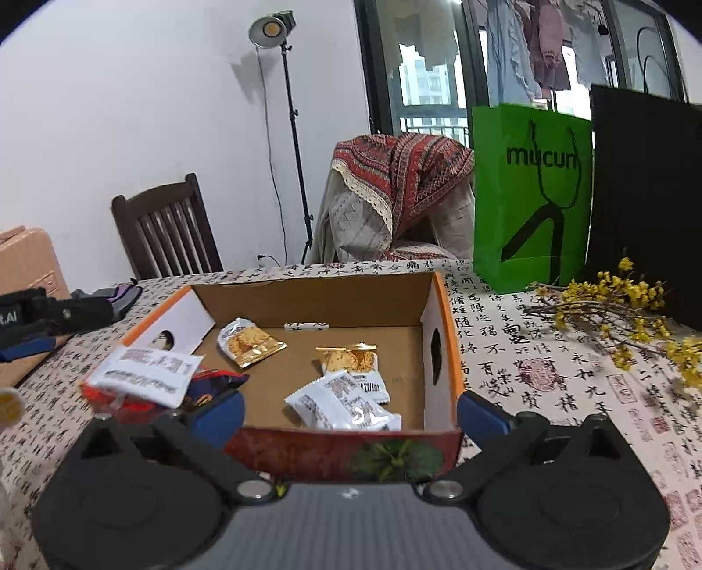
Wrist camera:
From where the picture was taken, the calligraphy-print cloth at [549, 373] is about 286 mm away.
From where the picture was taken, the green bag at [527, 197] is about 373 mm away.
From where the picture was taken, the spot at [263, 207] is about 1679 mm away.
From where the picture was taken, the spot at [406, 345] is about 362 mm away.
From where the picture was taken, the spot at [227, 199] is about 1330 mm away.
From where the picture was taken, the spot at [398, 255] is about 1017 mm away.
